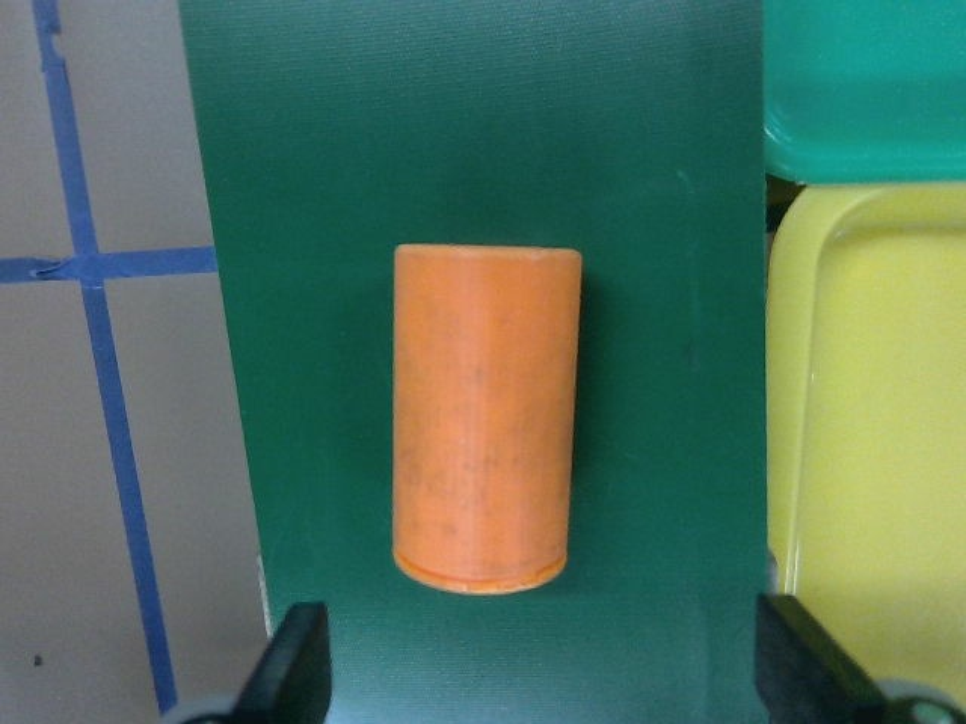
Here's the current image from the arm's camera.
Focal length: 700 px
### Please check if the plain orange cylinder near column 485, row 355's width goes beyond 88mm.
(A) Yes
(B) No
B

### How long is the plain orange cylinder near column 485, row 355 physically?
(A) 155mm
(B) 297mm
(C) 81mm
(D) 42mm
C

